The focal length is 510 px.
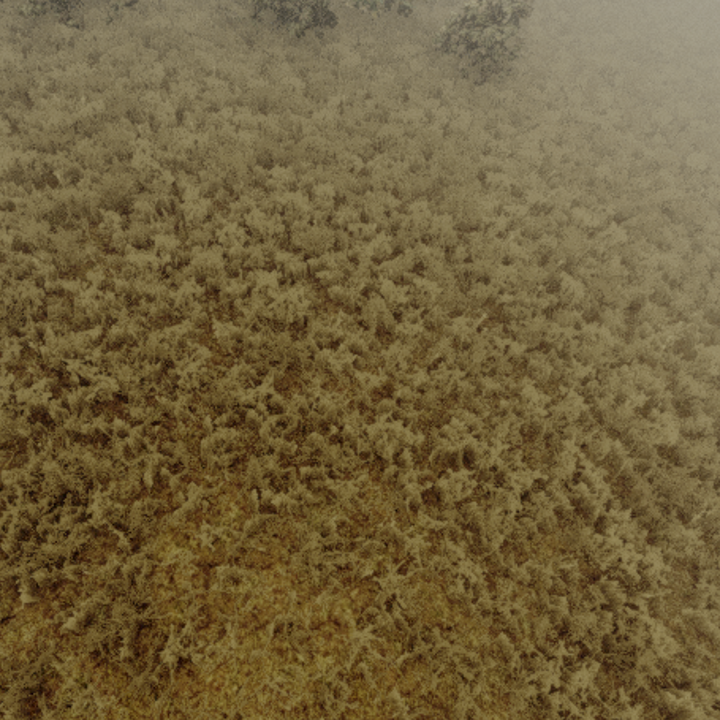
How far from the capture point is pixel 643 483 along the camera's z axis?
7.32 metres

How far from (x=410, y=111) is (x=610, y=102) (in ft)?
22.8

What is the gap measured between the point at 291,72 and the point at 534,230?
784 centimetres

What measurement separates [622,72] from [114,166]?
16870mm

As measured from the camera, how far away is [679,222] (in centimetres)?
1202

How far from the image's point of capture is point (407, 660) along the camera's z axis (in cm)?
624

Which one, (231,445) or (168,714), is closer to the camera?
(168,714)

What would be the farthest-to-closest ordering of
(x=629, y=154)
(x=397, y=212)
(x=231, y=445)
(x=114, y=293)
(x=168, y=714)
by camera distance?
(x=629, y=154), (x=397, y=212), (x=114, y=293), (x=231, y=445), (x=168, y=714)

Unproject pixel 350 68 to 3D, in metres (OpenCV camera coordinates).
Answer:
(-0.27, -8.17, 13.39)

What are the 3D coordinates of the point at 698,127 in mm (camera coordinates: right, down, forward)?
(10277, -7094, 14695)

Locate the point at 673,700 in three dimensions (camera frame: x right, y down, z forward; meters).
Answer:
(3.60, 3.86, 6.25)

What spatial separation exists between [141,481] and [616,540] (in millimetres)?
6191

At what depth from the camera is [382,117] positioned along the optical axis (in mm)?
12618

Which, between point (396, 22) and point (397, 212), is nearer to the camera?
point (397, 212)

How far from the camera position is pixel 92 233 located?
29.3ft

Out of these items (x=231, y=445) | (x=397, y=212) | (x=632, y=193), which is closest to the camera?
(x=231, y=445)

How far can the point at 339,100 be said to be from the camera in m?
12.1

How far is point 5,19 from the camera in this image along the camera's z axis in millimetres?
11761

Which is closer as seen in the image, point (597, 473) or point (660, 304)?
point (597, 473)

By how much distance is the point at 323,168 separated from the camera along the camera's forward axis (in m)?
11.1

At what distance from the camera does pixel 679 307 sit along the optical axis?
33.5ft

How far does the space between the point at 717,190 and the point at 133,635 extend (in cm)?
1590

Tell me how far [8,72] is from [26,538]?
409 inches
